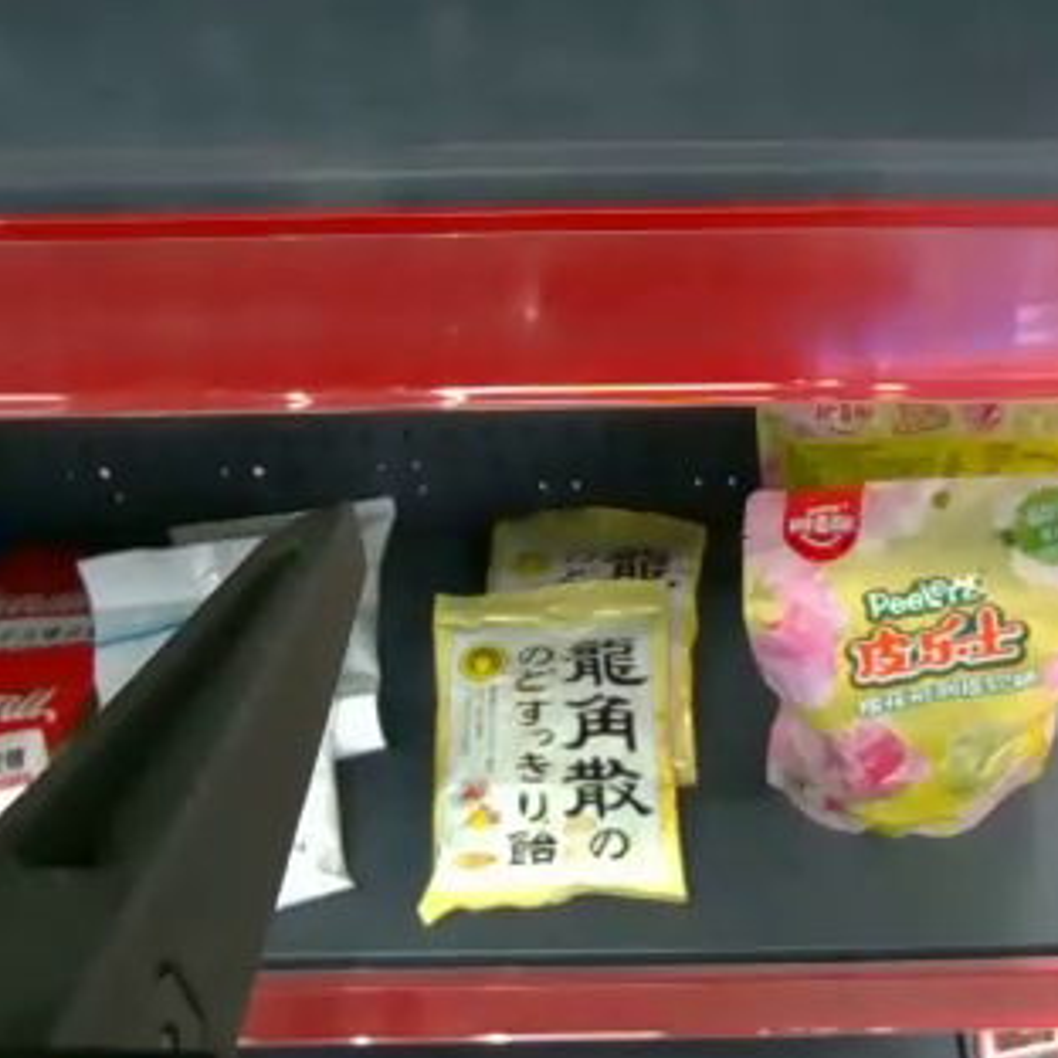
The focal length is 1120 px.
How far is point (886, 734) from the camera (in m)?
0.522
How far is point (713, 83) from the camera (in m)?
0.233
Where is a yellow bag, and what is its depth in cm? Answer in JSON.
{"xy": [551, 751], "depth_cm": 58.0}
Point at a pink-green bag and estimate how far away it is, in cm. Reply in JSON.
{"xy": [934, 649], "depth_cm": 49.5}
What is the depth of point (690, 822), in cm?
58.3
